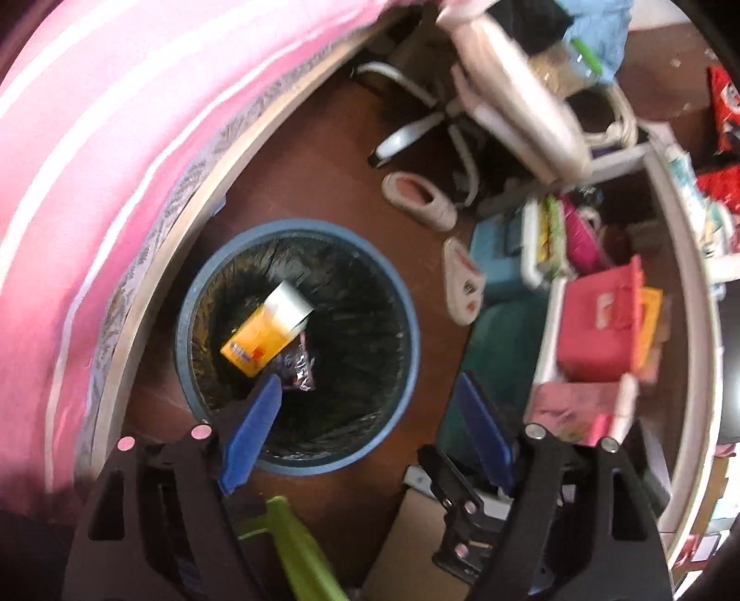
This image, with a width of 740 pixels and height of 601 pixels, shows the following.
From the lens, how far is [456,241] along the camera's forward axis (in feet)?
2.79

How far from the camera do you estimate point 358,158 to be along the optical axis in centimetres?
70.2

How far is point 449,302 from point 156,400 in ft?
2.52

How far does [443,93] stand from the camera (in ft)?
2.33

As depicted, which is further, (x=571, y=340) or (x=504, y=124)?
(x=571, y=340)

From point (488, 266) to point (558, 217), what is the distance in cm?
26.8

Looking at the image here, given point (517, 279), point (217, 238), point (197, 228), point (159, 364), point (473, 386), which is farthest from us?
point (517, 279)

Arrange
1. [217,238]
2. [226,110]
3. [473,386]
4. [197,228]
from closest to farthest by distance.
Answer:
[473,386]
[226,110]
[197,228]
[217,238]

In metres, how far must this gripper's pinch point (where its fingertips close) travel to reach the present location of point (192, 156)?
0.21

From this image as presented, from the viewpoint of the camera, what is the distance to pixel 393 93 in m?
0.81

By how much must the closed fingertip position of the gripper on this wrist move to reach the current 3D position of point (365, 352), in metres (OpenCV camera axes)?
(-0.005, 0.041, 0.277)

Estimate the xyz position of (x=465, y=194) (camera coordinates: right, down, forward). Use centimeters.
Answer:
(32.1, -35.4, 86.3)

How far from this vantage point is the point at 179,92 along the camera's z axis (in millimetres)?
112

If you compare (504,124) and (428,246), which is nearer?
(504,124)

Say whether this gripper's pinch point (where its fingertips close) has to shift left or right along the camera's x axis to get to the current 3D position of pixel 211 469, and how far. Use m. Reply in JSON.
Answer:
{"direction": "left", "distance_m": 0.043}

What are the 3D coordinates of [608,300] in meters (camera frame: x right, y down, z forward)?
(0.506, 0.000, 0.442)

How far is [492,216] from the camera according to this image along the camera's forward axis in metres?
0.87

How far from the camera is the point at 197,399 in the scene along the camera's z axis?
0.675 feet

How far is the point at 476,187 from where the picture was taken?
2.634ft

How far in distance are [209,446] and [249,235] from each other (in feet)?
0.72

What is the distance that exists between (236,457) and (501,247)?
0.85 meters

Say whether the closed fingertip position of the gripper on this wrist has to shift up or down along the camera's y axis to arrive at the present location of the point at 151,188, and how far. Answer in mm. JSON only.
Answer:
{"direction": "up", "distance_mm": 110}

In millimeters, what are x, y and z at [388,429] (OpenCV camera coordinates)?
(24, 153, 313)

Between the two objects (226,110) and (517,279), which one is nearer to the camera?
(226,110)

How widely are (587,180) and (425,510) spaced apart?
1015mm

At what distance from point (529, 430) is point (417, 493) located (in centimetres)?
73.4

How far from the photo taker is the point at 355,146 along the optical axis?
0.70 m
